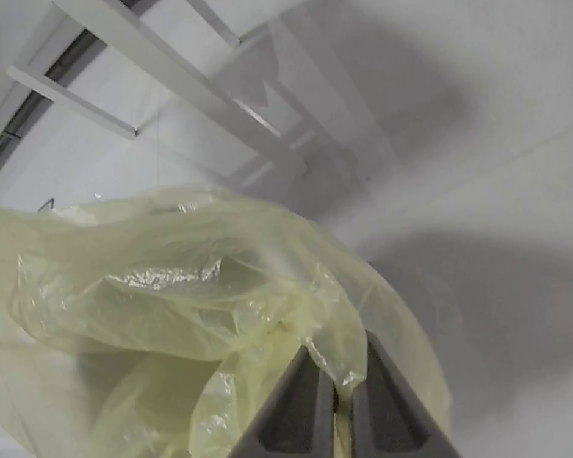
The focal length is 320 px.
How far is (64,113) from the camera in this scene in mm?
1074

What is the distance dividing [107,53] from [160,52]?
111.7cm

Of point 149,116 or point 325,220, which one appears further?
point 149,116

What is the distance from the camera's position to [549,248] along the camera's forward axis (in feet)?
0.87

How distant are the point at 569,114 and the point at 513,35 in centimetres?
14.6

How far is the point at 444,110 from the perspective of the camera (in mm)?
351

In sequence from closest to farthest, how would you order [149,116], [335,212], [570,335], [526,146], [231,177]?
[570,335] → [526,146] → [335,212] → [231,177] → [149,116]

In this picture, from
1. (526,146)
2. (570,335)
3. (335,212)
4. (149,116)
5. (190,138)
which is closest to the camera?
(570,335)

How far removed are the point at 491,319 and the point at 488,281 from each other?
1.59 inches

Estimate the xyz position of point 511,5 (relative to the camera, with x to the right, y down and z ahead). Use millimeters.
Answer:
(327, -321, 315)

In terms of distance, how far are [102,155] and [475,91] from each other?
2.851 ft

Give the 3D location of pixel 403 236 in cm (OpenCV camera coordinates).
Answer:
(13.5, 1.1, 35.5)

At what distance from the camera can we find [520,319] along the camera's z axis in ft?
0.89

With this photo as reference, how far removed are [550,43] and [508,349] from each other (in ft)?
1.29

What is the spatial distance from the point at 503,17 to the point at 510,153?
225mm

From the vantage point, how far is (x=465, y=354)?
295 mm

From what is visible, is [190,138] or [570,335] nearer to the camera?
[570,335]

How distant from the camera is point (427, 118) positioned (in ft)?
1.19

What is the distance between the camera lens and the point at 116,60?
949 mm

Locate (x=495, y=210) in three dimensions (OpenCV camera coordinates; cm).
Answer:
(22.8, -1.3, 30.3)

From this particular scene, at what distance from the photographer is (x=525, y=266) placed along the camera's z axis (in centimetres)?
27.7

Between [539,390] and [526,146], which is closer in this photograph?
[539,390]

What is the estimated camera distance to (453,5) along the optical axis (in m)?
0.37
